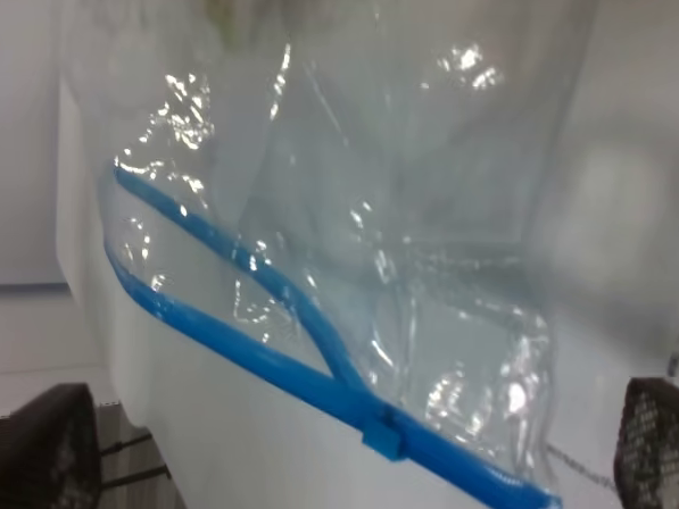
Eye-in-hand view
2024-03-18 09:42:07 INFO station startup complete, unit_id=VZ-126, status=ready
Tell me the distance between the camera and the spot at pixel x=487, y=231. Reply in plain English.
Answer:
That's 181 mm.
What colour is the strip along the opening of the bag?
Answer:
Blue
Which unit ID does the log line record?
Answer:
The log line records the unit ID VZ-126.
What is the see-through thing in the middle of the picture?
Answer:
A clear plastic zip bag
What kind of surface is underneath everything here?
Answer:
A plain white surface
